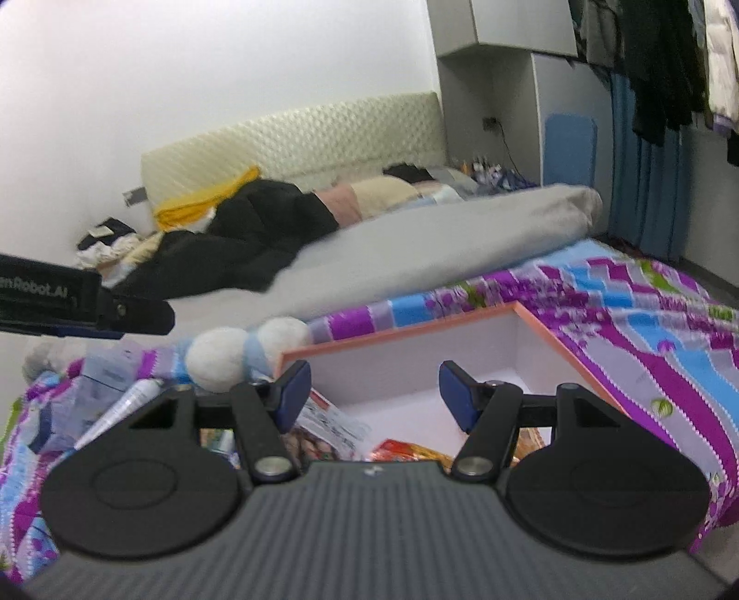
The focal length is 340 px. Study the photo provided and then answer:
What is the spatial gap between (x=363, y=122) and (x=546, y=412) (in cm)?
198.5

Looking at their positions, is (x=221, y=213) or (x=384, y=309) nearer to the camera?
(x=384, y=309)

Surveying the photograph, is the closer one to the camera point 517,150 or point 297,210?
point 297,210

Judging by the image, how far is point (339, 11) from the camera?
5.167 feet

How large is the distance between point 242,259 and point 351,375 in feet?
1.696

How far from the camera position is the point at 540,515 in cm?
4.0

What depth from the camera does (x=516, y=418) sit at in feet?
0.243

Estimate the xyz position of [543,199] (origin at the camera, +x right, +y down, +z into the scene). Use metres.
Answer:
(0.517, -0.266, 0.945)

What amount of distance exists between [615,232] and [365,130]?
1.906 meters

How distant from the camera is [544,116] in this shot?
1.591m

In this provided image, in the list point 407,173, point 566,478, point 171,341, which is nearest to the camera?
point 566,478

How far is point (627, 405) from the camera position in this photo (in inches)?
14.27

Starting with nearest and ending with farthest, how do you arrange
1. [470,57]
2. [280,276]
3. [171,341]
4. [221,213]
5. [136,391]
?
[136,391] < [171,341] < [280,276] < [221,213] < [470,57]

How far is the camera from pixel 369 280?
0.705m

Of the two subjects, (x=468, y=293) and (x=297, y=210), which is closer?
(x=468, y=293)

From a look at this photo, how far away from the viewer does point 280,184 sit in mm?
996

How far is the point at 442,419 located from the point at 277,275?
1.835ft

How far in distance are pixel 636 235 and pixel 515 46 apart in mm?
1492

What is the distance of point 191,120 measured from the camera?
5.402ft

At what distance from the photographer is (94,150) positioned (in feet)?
4.946

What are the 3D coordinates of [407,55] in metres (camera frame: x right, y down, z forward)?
(0.199, -1.429, 1.775)

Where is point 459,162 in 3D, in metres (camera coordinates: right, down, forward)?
(0.541, -0.792, 2.060)

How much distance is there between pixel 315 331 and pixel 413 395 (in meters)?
0.218
